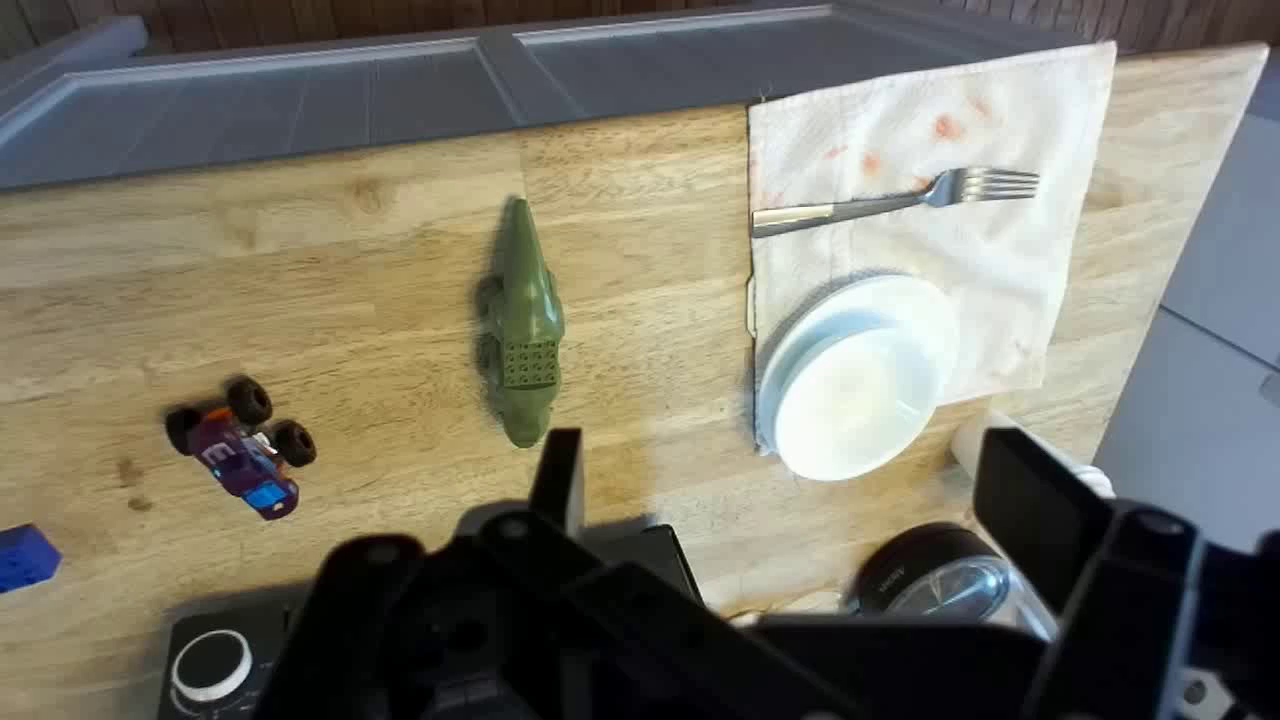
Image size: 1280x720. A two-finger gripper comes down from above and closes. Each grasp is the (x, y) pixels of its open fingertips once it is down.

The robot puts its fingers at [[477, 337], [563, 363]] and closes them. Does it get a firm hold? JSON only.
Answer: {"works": true}

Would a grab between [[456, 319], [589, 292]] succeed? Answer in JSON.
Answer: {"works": true}

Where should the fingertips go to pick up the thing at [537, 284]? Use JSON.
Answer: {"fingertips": [[472, 332], [570, 329]]}

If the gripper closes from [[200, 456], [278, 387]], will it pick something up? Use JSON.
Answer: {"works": true}

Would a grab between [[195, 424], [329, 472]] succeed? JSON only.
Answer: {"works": false, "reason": "finger_hits_object"}

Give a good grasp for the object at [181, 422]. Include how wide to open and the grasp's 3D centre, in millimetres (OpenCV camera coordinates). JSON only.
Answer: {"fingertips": [[205, 479], [319, 413]], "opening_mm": 85, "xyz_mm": [-241, 52, 463]}

